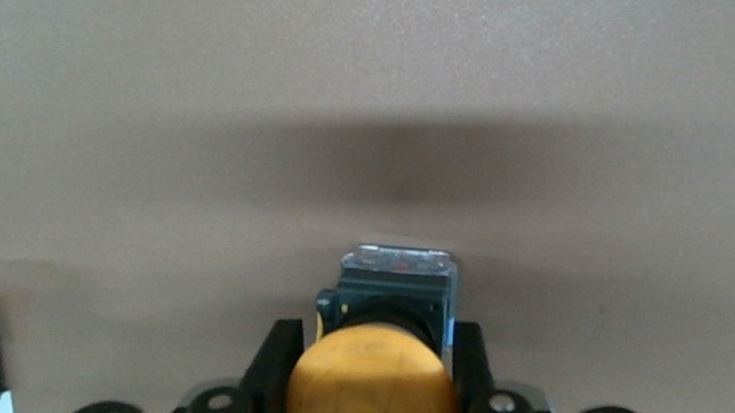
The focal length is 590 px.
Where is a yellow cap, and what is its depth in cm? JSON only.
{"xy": [371, 392], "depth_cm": 12.9}
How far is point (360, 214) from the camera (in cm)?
20.3
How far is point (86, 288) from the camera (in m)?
0.213
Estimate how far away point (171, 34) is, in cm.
19.9
